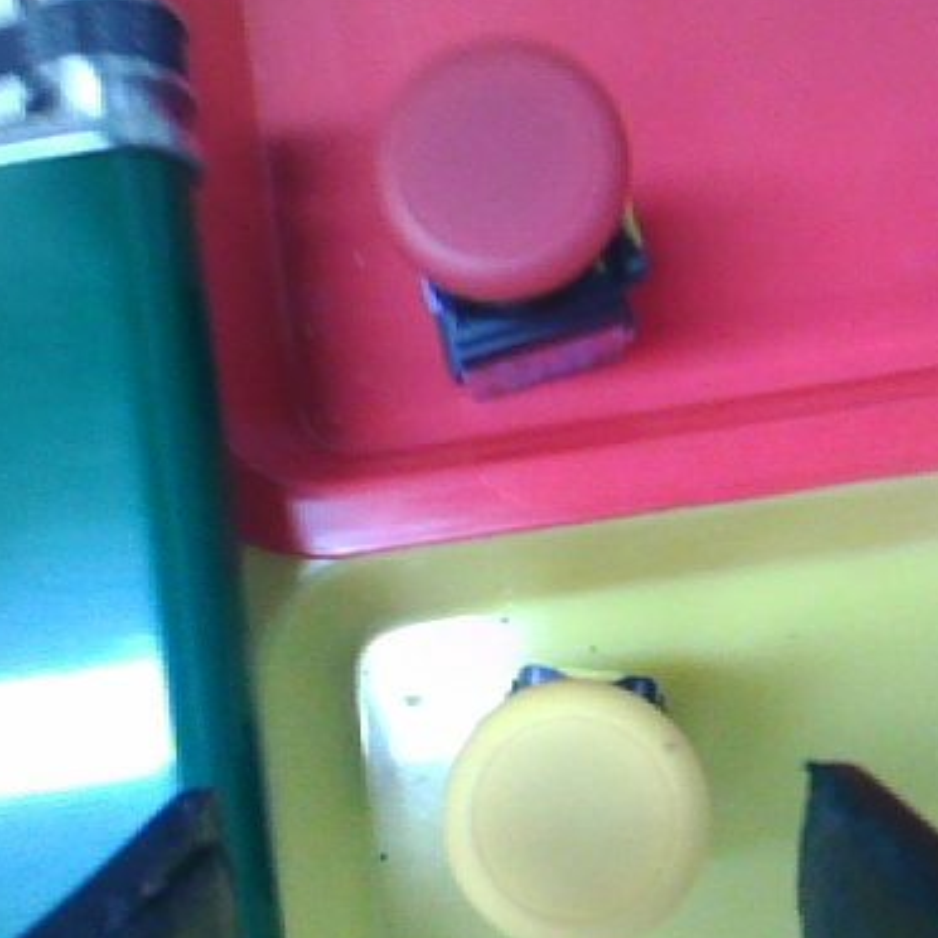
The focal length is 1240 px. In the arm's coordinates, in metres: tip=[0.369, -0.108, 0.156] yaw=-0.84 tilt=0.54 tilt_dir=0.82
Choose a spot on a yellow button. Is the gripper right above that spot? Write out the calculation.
Yellow button: pixel (576, 798)
Where the gripper would land: (556, 836)
Offset right in the picture ~ 0.003 m
Offset up in the picture ~ 0.005 m
Picture right, in the arm's axes = (cos(yaw), sin(yaw)) = (cos(-0.84), sin(-0.84)) = (0.667, -0.745)
Picture up, in the arm's axes = (-sin(yaw), cos(yaw)) = (0.745, 0.667)
Move = offset right * picture right + offset up * picture up = 0.003 * (0.667, -0.745) + 0.005 * (0.745, 0.667) = (0.006, 0.001) m
Target = tip + move = (0.369, -0.108) + (0.006, 0.001) = (0.375, -0.107) m
Length of the move = sqrt(0.006**2 + 0.001**2) = 0.006 m
Lined up (within 0.02 m)? 0.006 < 0.02, so yes
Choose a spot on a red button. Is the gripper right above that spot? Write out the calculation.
Red button: pixel (503, 150)
Where the gripper would land: (556, 836)
Offset right in the picture ~ -0.005 m
Offset up in the picture ~ 0.101 m
Picture right, in the arm's axes = (cos(yaw), sin(yaw)) = (cos(-0.84), sin(-0.84)) = (0.667, -0.745)
Picture up, in the arm's axes = (-sin(yaw), cos(yaw)) = (0.745, 0.667)
Move = offset right * picture right + offset up * picture up = -0.005 * (0.667, -0.745) + 0.101 * (0.745, 0.667) = (0.072, 0.071) m
Target = tip + move = (0.369, -0.108) + (0.072, 0.071) = (0.441, -0.037) m
Length of the move = sqrt(0.072**2 + 0.071**2) = 0.101 m
Lined up (within 0.02 m)? 0.101 >= 0.02, so no
